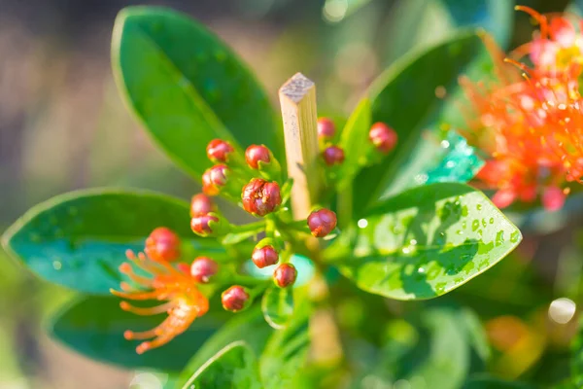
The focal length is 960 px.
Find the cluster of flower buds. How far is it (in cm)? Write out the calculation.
Position in the image: (211, 222)
Opposite edges: (125, 335), (327, 132)
Apparent span = √((327 - 125)² + (335 - 132)²) = 286 px
Real span ≈ 7.1 cm
Depth = focal length · real span / apparent span = 960 · 7.1 / 286 = 23.8 cm
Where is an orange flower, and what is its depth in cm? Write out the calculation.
Position in the image: (160, 291)
Opposite edges: (130, 250), (180, 334)
Apparent span = √((180 - 130)² + (334 - 250)²) = 98 px
Real span ≈ 2.6 cm
Depth = focal length · real span / apparent span = 960 · 2.6 / 98 = 25.5 cm
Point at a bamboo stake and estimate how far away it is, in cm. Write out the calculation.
Position in the image: (300, 141)
Opposite edges: (296, 73), (304, 217)
Apparent span = √((304 - 296)² + (217 - 73)²) = 144 px
Real span ≈ 3.4 cm
Depth = focal length · real span / apparent span = 960 · 3.4 / 144 = 22.7 cm
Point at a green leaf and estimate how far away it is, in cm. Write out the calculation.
Position in the image: (424, 241)
Opposite edges: (330, 261), (511, 224)
Apparent span = √((511 - 330)² + (261 - 224)²) = 185 px
Real span ≈ 4.5 cm
Depth = focal length · real span / apparent span = 960 · 4.5 / 185 = 23.4 cm
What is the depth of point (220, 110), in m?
0.29
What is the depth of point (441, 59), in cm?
28.2
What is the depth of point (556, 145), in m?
0.26
